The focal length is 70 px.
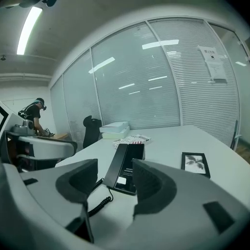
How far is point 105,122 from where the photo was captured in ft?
3.69

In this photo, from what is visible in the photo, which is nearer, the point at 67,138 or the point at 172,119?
the point at 172,119

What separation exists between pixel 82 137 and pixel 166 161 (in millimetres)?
1562

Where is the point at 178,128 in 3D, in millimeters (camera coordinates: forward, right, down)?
(688, 548, 38)

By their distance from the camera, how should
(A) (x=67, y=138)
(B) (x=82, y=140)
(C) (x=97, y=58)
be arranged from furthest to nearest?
(A) (x=67, y=138), (B) (x=82, y=140), (C) (x=97, y=58)

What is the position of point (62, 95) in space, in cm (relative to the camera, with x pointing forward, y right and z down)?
(143.5, -160.5, -76.5)

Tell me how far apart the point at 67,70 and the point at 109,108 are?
1.61m

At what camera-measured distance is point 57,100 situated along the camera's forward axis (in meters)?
1.55

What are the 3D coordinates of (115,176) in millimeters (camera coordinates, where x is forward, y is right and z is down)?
(222, -30, 174)

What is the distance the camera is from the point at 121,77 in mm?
900

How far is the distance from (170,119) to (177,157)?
619 millimetres

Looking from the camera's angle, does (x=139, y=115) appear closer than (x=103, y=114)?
Yes

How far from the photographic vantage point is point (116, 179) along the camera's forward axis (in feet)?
0.69

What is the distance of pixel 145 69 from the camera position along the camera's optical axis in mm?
784

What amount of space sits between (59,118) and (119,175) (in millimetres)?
2413

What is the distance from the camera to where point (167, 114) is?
2.690 ft

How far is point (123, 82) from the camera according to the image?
90.6 centimetres

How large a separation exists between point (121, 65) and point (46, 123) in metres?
2.77

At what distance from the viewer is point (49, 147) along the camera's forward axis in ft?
0.27

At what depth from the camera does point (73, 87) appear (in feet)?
4.04

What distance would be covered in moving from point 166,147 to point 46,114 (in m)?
3.12

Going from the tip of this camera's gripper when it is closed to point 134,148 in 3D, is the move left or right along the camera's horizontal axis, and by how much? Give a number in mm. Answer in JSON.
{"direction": "right", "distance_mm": 65}

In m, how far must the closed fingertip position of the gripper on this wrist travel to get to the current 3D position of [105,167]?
0.29

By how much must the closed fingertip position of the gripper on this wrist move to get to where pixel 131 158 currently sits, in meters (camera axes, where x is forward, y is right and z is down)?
(0.164, 0.047, 0.077)

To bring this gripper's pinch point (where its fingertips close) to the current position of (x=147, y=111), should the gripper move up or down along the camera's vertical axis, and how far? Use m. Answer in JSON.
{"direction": "up", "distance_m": 0.214}

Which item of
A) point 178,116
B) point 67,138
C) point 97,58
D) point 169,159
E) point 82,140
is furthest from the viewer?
point 67,138

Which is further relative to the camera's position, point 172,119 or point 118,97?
point 118,97
